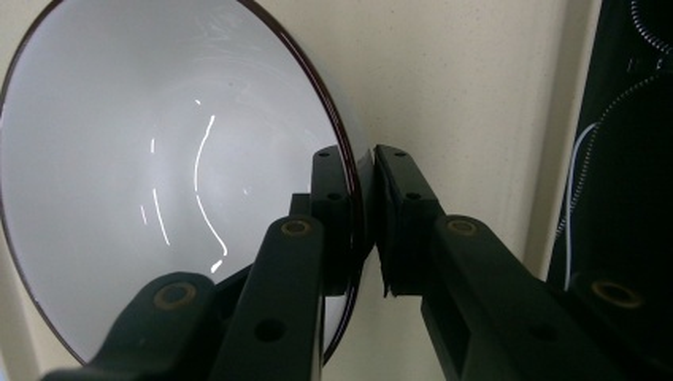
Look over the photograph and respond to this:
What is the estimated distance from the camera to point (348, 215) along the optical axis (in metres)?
0.08

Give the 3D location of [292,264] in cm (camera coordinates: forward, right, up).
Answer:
(6.4, -0.8, -1.4)

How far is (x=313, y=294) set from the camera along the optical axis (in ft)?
0.19

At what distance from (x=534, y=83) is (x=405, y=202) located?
0.09 metres

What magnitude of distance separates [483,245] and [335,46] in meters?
0.10

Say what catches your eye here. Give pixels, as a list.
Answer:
- bowl [167,183]

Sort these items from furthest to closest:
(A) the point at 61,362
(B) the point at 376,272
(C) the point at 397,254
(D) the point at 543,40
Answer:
(A) the point at 61,362, (B) the point at 376,272, (D) the point at 543,40, (C) the point at 397,254

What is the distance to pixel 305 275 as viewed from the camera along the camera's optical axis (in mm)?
61

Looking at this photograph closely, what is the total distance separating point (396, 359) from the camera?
170 millimetres

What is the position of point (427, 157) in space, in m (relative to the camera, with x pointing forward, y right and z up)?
(0.144, 0.038, 0.014)

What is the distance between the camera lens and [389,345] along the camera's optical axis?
0.17 meters

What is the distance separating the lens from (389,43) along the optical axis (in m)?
0.13

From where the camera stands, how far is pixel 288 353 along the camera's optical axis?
0.05 m

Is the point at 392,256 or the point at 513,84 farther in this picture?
the point at 513,84

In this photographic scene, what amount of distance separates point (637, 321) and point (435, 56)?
0.11 m

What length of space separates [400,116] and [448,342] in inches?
3.72

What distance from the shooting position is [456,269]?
2.50 inches

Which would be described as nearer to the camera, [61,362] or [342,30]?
[342,30]
